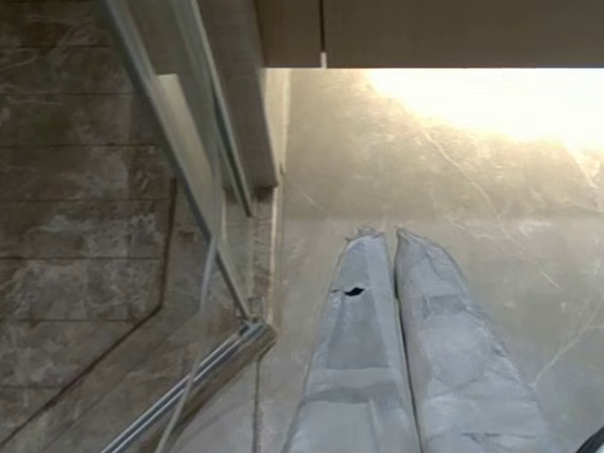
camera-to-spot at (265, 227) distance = 76.6 cm.
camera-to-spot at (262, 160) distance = 72.1 cm.
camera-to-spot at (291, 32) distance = 62.3 cm.
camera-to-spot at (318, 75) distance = 87.4 cm.
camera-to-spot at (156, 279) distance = 76.1 cm.
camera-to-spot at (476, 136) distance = 82.7 cm.
